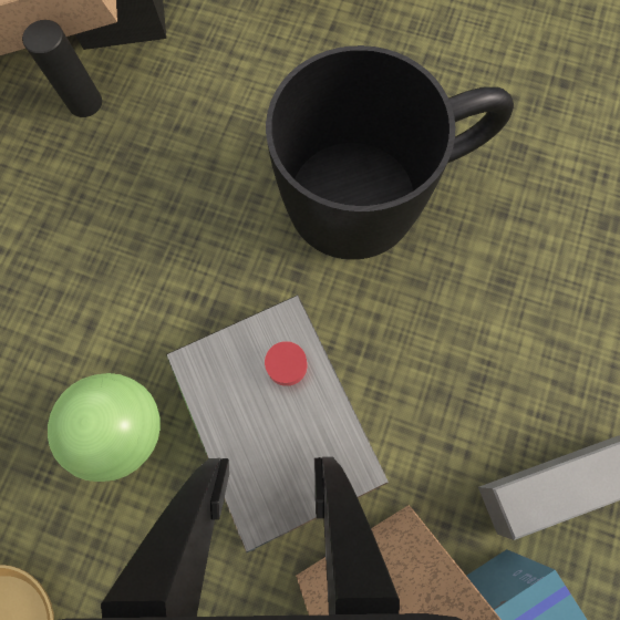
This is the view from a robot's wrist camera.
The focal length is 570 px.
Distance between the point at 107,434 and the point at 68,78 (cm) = 16.8
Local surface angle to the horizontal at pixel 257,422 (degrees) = 0
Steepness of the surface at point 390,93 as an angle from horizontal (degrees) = 87
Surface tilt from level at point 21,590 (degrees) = 0
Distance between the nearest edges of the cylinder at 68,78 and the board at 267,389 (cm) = 13.9
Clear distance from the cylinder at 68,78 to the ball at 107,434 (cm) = 14.0
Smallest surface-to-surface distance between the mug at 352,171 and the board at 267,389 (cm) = 2.6
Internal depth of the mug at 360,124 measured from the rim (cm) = 6.0
